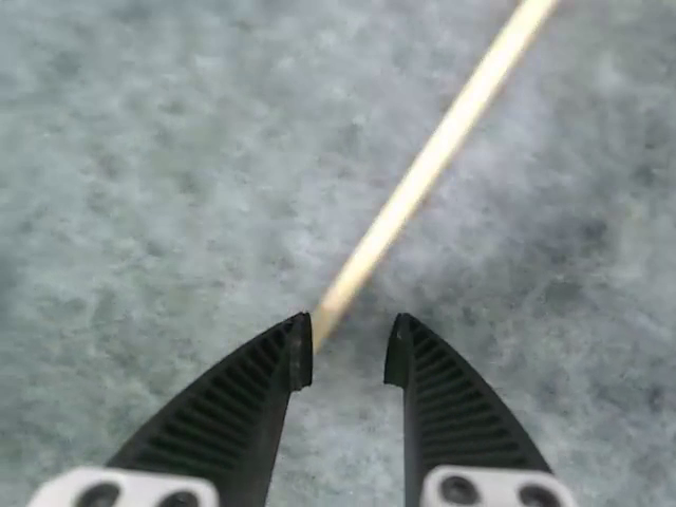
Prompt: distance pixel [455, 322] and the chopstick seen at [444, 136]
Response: 4.7 centimeters

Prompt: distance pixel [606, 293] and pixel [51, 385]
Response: 14.9 centimeters

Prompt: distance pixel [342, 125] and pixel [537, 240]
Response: 5.5 centimeters

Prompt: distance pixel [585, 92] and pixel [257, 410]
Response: 9.8 centimeters

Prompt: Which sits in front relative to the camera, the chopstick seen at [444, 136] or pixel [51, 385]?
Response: the chopstick seen at [444, 136]

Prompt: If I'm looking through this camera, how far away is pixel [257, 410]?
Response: 9.5 centimeters

